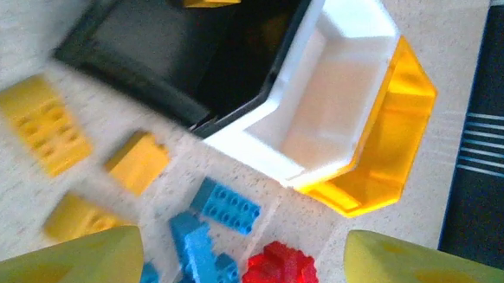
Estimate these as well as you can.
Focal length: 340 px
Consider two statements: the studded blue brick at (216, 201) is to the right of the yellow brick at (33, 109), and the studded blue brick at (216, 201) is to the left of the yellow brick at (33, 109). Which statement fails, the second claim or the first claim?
the second claim

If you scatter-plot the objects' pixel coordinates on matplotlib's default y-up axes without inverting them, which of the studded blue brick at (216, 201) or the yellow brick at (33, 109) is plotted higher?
the studded blue brick

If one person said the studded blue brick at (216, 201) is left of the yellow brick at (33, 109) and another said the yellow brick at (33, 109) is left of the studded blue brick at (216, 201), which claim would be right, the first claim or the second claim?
the second claim

